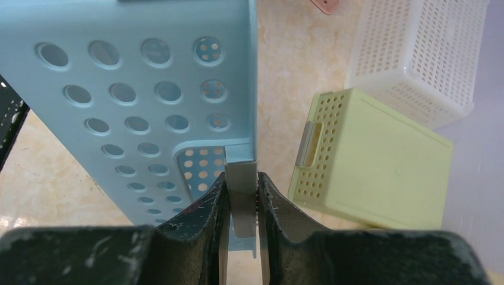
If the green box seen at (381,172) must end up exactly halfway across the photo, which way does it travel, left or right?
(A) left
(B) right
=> (A) left
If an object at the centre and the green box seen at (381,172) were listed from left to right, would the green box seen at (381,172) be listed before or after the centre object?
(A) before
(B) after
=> (B) after
